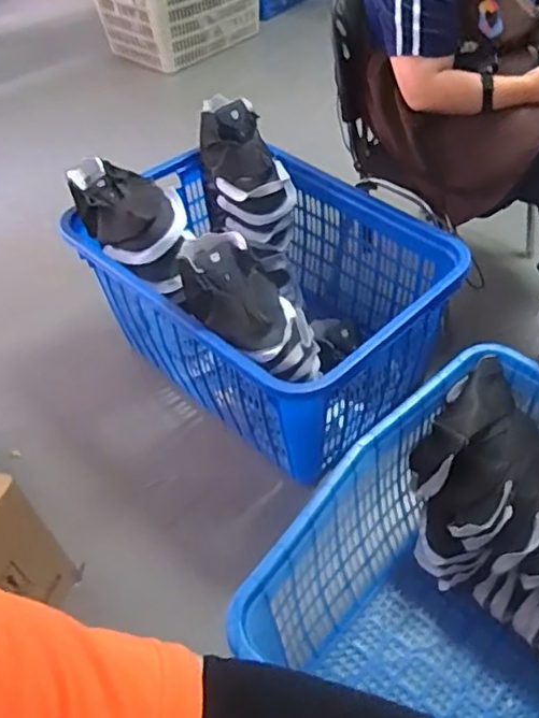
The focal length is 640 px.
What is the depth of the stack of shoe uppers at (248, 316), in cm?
125.7
